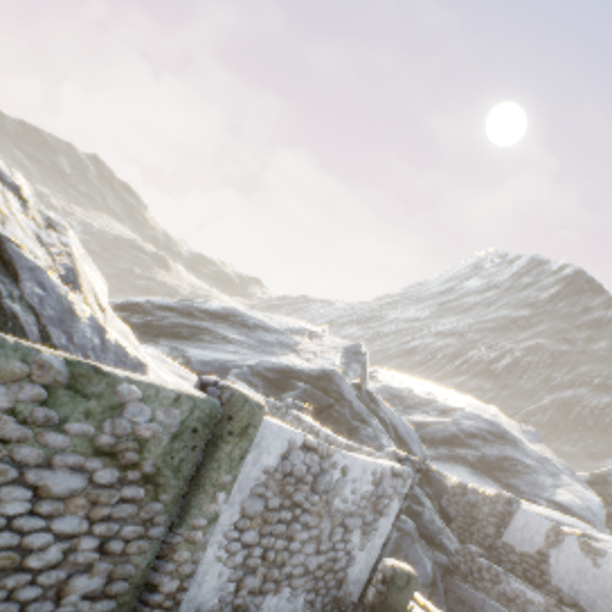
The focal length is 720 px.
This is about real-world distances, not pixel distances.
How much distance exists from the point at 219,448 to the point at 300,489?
2.39 m

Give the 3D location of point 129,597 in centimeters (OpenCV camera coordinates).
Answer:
(-200, 335, 785)

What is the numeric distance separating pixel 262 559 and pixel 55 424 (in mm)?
4505

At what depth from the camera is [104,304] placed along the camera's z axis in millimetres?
16790

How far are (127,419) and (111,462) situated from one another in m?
0.46

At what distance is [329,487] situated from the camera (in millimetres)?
10849

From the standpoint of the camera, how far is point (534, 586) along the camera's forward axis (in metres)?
21.2

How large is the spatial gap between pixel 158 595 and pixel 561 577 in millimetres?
16856

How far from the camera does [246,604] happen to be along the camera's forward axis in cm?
986

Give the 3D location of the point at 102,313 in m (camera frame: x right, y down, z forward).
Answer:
(-4.37, 0.36, 16.25)

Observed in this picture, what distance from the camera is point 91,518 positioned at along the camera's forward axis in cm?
712

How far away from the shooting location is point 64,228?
711 inches

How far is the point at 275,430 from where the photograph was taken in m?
9.25

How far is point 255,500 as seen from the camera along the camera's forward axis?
932cm

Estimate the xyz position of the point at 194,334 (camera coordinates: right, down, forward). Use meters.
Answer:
(-4.51, 1.47, 30.48)

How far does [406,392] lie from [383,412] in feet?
39.8

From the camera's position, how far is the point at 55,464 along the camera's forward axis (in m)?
6.62

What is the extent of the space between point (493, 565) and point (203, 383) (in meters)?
16.5
